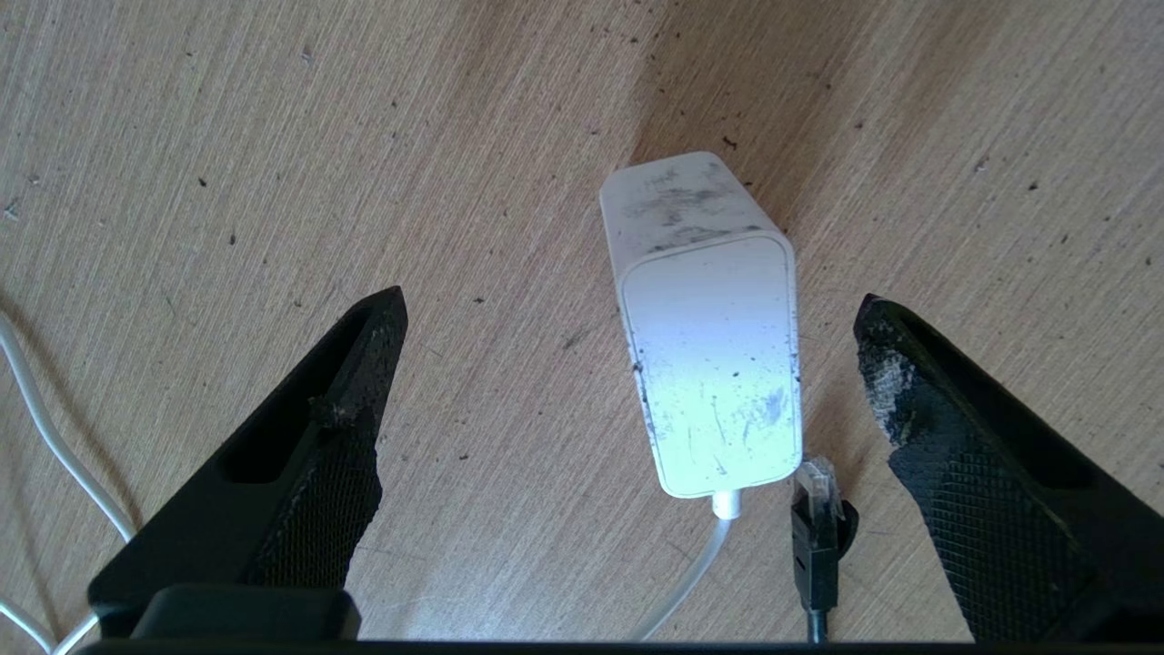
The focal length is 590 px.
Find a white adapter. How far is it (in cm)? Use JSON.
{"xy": [713, 355], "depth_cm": 9.8}
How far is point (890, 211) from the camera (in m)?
0.14
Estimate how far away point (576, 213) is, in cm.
14.6
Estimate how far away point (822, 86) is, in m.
0.14
